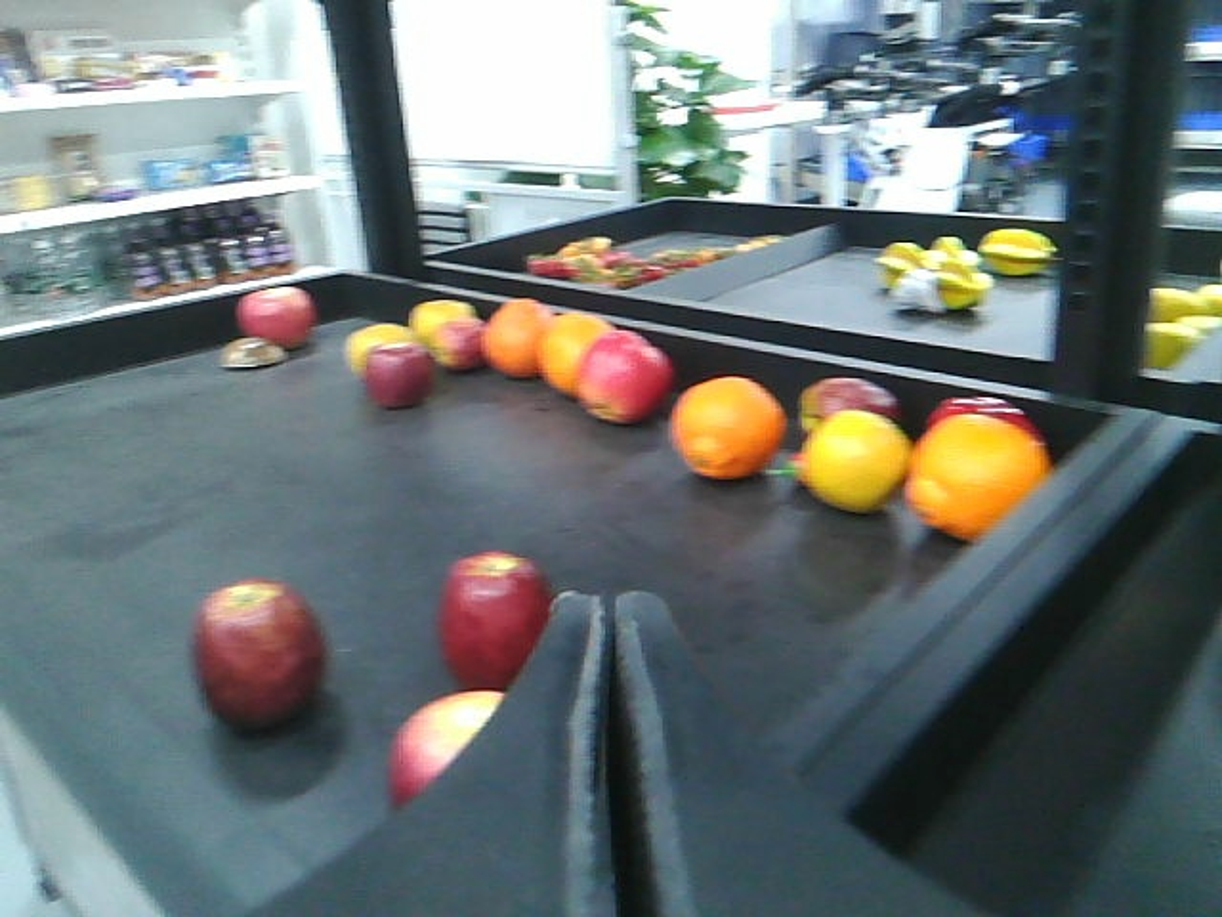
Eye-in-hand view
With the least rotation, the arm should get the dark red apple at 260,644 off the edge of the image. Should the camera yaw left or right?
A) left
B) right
B)
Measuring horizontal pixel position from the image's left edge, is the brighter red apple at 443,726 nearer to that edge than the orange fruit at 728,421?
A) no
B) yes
B)
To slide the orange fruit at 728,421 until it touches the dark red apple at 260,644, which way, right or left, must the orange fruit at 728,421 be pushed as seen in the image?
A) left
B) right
A)
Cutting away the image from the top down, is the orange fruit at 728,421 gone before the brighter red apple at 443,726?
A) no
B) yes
B)
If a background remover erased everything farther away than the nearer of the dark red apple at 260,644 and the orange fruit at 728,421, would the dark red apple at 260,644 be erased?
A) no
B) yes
A)
